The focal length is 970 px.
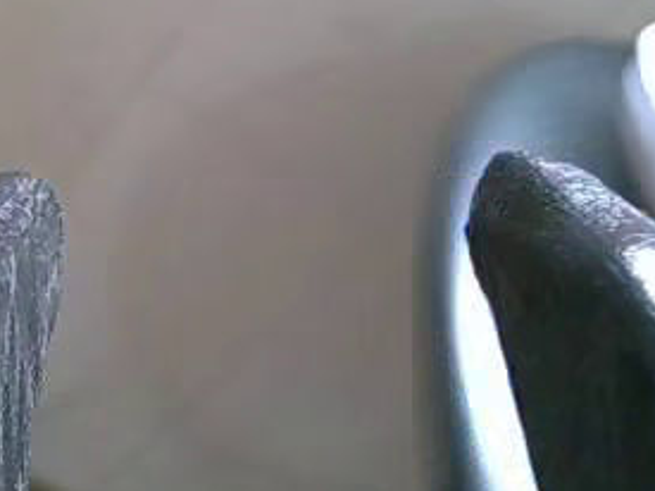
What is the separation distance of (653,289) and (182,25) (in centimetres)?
55.0

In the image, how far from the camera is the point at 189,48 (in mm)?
606

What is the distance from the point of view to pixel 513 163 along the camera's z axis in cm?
10.5

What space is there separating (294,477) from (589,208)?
80.4 cm

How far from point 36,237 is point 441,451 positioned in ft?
0.52

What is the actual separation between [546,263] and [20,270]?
0.04 meters

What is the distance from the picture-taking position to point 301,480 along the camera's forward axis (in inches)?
34.10

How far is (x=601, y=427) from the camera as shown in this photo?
7.9 centimetres

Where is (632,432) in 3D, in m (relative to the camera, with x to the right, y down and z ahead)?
(0.021, 0.013, 0.075)

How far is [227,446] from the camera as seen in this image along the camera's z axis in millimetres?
850

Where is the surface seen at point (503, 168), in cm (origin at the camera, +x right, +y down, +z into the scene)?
(1.8, -0.8, 10.6)

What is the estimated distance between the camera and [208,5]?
1.909 feet

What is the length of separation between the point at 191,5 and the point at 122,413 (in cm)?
39.7

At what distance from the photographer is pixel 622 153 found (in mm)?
341

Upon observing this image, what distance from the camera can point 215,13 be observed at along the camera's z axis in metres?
0.58

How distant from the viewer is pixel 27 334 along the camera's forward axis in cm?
8.4

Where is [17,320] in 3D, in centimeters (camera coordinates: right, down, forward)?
(-2.6, 0.6, 8.0)
